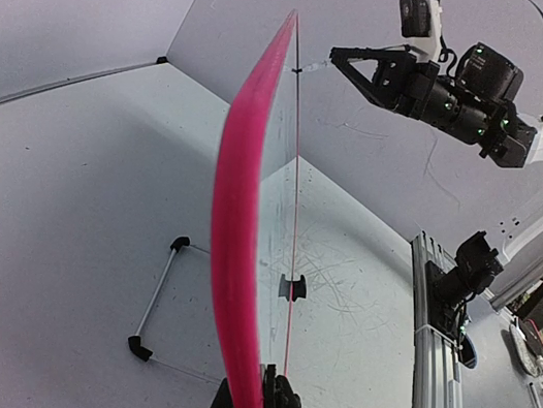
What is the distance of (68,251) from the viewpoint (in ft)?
0.993

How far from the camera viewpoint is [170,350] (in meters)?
0.295

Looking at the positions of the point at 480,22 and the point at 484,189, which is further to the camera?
the point at 484,189

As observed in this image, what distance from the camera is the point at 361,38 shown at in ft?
2.119

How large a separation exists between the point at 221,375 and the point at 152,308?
0.093m

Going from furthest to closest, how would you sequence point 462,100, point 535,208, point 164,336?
point 535,208, point 462,100, point 164,336

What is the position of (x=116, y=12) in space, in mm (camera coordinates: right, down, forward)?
(-273, -343, 522)

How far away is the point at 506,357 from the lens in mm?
647

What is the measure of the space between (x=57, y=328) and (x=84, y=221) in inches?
5.07

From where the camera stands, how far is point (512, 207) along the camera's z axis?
0.679 metres

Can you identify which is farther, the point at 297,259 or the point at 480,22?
the point at 480,22

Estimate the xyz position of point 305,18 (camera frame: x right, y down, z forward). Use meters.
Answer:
(0.073, -0.387, 0.662)

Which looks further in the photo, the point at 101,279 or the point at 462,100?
the point at 462,100

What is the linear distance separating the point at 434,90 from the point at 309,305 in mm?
302

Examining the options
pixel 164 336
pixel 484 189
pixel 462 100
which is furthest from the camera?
pixel 484 189

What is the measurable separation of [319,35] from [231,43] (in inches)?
7.83

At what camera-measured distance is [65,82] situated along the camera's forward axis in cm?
50.7

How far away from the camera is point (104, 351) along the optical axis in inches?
10.15

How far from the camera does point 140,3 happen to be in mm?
562

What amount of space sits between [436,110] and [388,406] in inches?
14.32

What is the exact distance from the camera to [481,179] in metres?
0.680

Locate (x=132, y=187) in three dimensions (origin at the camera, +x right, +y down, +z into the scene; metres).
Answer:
(-0.173, -0.021, 0.415)

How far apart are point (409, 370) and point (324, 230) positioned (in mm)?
268
